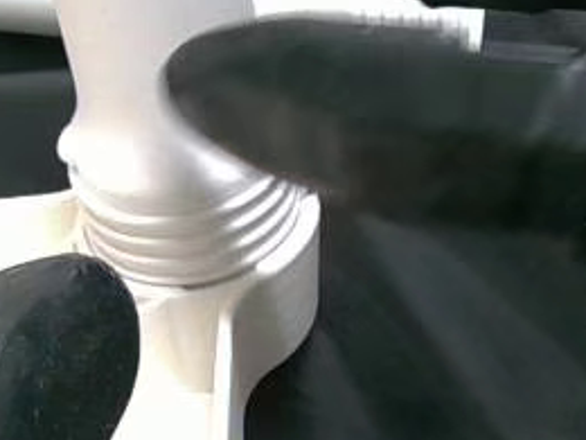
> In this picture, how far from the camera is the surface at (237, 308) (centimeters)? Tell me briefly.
The surface at (237, 308) appears at a camera distance of 19.3cm.
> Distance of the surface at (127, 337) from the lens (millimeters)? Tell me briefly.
The surface at (127, 337) is at a depth of 99mm.
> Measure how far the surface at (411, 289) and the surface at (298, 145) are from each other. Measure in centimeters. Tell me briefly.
The real-world distance between the surface at (411, 289) and the surface at (298, 145) is approximately 11.7cm.
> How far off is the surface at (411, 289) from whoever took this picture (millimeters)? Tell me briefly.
From the lens, the surface at (411, 289) is about 239mm away.
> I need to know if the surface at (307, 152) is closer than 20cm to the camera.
Yes
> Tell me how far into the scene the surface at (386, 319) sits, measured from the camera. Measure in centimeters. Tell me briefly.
The surface at (386, 319) lies at roughly 23.3cm from the camera.
